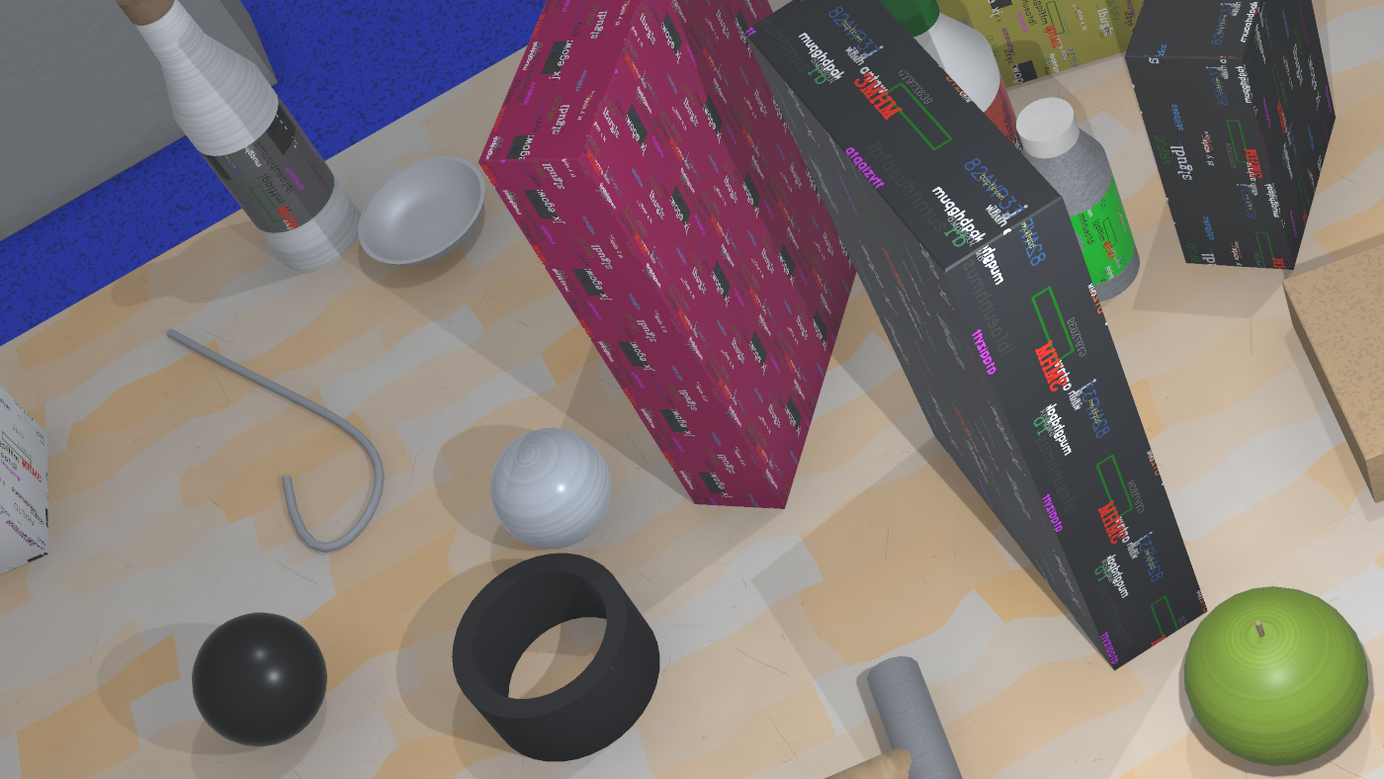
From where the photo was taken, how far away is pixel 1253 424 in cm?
116.3

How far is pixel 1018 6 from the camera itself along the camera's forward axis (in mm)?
1314

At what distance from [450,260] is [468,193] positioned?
5.0 cm

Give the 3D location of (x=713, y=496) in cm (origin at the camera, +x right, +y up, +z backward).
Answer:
(1.2, -5.8, -124.6)

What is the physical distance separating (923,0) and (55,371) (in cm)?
66.6

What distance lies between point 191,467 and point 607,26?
1.615ft

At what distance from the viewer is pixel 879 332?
1286 mm

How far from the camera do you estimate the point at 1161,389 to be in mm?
1196

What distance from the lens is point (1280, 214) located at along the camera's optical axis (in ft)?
3.862

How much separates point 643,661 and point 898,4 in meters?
0.365

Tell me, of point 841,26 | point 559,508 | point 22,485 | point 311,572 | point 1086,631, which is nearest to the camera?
point 841,26

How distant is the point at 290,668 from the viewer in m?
1.219

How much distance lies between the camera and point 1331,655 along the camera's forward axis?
3.284 ft

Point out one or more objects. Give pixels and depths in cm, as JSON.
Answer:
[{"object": "box", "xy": [986, 312], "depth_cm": 90.1}, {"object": "bottle", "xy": [1081, 191], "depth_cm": 117.9}]

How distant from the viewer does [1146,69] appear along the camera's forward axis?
1.120 m

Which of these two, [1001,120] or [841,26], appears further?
[1001,120]

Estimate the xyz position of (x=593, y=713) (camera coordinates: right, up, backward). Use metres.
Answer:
(-0.050, -0.165, -1.164)

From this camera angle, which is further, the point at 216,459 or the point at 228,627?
the point at 216,459
